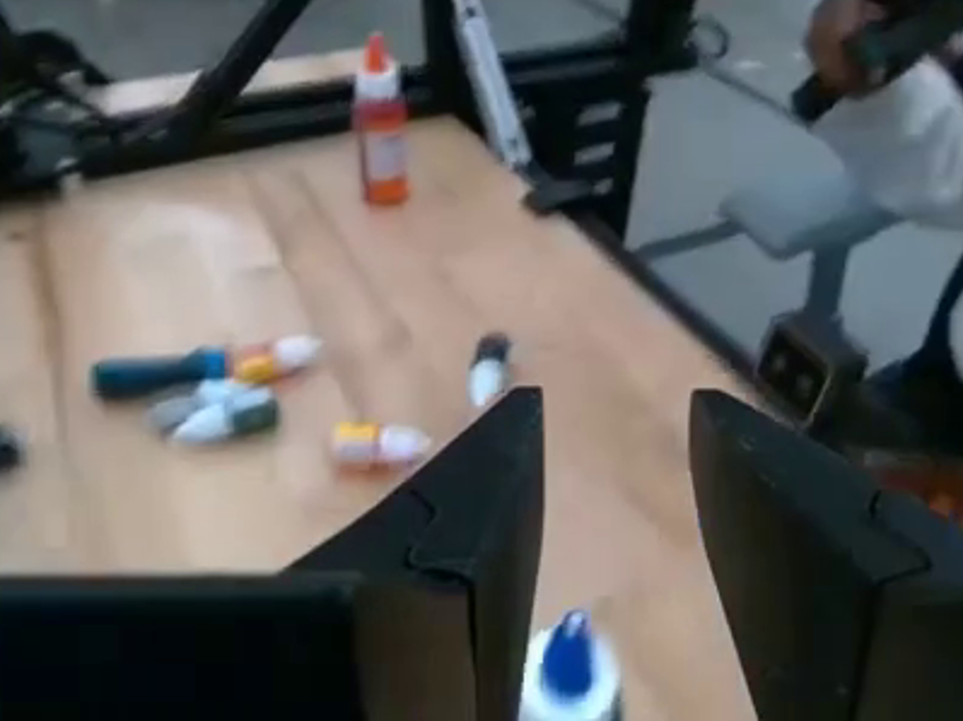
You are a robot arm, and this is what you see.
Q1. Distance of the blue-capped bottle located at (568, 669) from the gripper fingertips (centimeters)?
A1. 12.0 cm

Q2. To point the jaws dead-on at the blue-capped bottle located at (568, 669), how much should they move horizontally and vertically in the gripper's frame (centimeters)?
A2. 0.5 cm to the left, then 10.4 cm down

